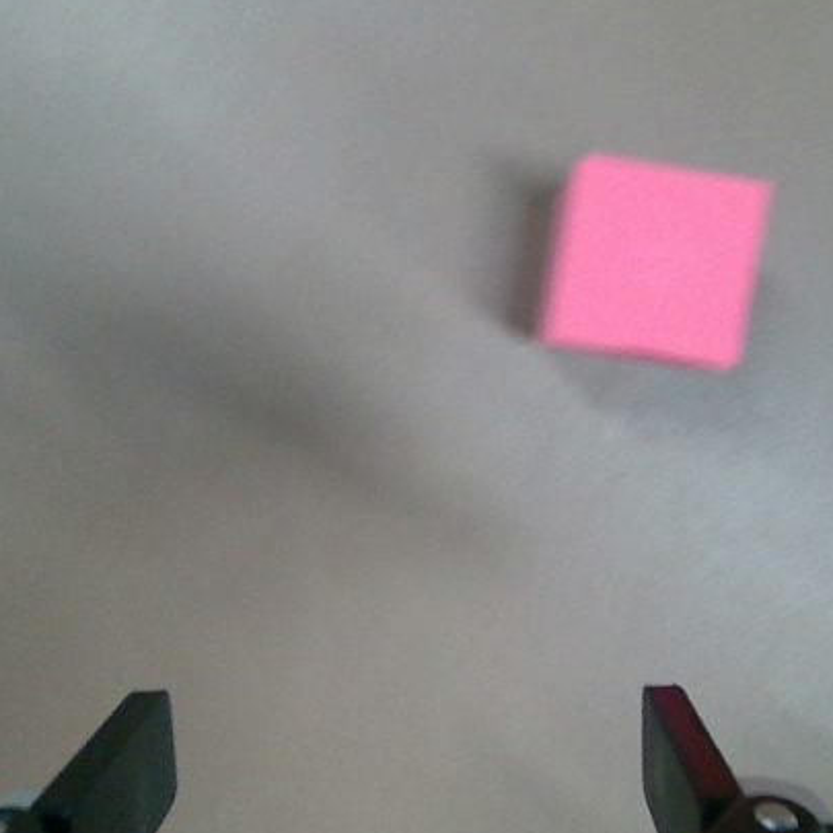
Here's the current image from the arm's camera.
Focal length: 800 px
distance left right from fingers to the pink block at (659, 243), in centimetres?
7.3 centimetres right

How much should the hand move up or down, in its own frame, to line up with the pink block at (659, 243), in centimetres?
10.0 centimetres up

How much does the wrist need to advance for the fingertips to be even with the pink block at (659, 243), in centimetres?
approximately 9.3 centimetres

